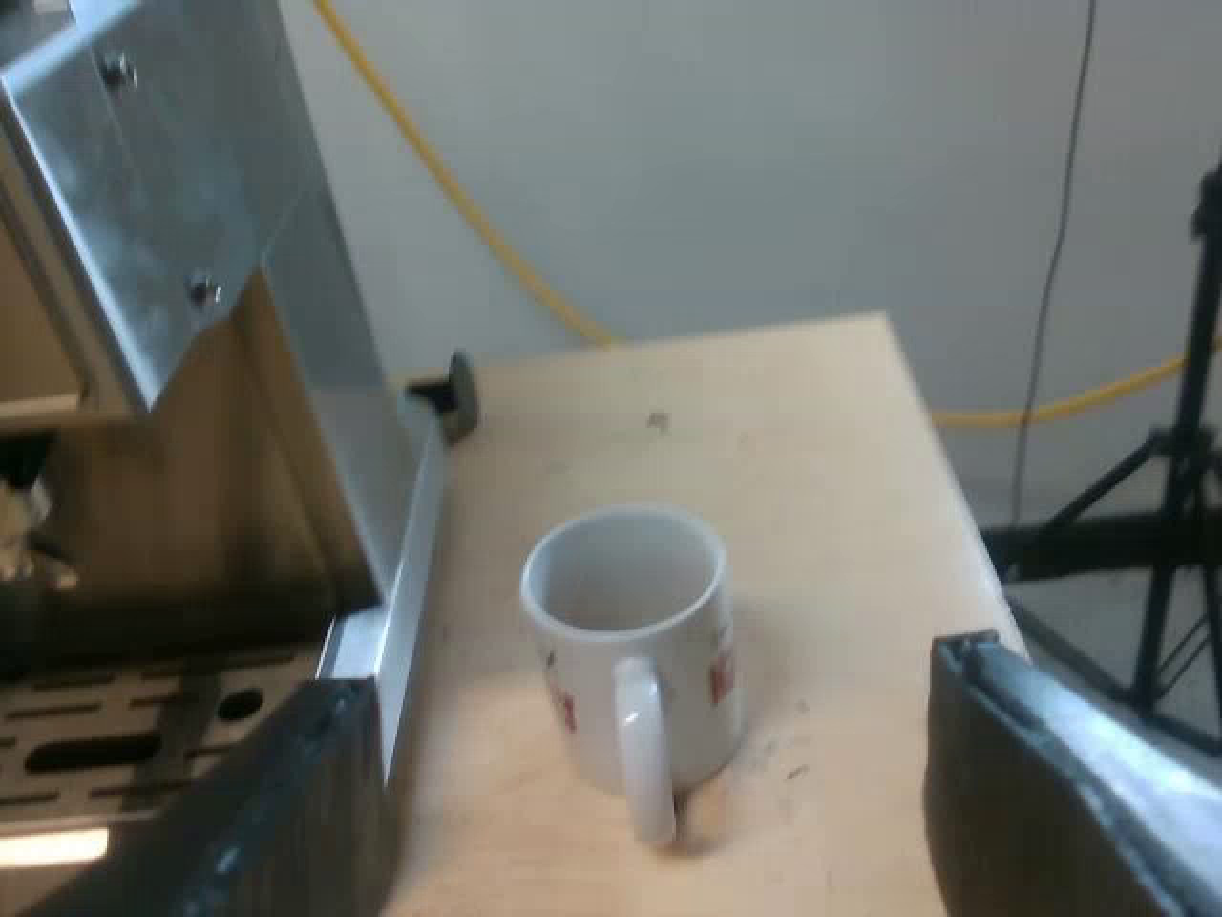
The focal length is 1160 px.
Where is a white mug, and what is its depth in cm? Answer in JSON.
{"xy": [625, 591], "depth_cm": 50.5}
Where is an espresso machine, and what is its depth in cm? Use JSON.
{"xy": [222, 482], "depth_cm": 48.2}
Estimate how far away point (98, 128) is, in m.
0.33
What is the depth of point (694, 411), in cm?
71.9
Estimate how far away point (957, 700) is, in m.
0.11
